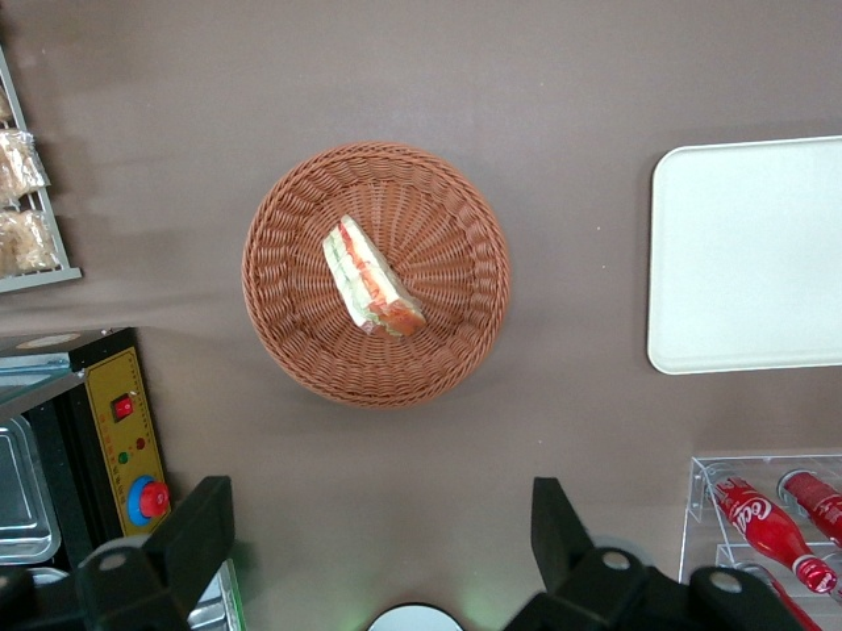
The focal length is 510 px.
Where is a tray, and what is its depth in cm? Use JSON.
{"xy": [750, 251], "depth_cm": 58.8}
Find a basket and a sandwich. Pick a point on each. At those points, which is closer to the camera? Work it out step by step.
Basket: pixel (283, 224), depth ≈ 56.7 cm
Sandwich: pixel (374, 276), depth ≈ 50.1 cm
Depths: 50.1 < 56.7
Answer: sandwich
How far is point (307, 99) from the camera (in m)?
0.565
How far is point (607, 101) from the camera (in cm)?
55.7
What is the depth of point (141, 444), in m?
0.616
